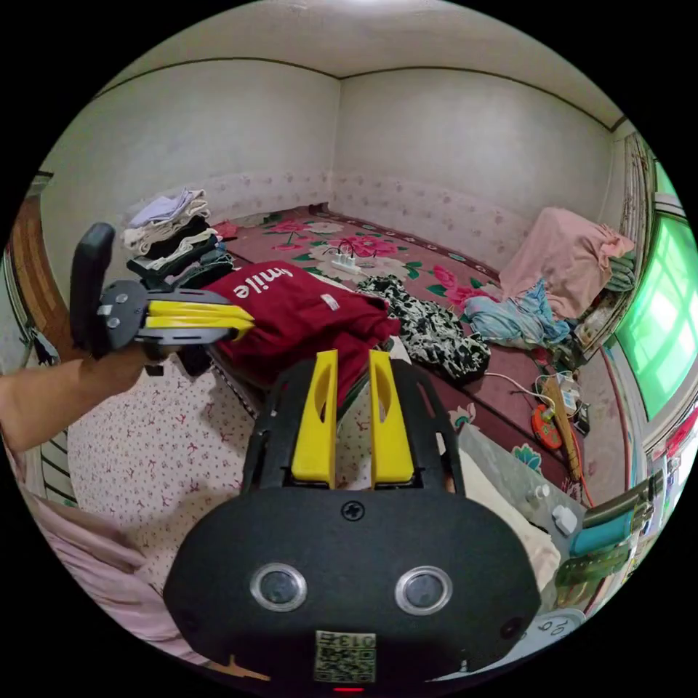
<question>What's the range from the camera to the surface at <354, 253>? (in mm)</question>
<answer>1431 mm</answer>
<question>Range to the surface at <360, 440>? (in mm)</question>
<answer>438 mm</answer>
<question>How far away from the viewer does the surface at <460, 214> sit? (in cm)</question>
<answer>158.6 cm</answer>
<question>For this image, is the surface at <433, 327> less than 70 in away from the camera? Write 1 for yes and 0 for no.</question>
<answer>1</answer>
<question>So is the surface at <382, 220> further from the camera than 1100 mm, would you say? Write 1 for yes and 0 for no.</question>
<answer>1</answer>
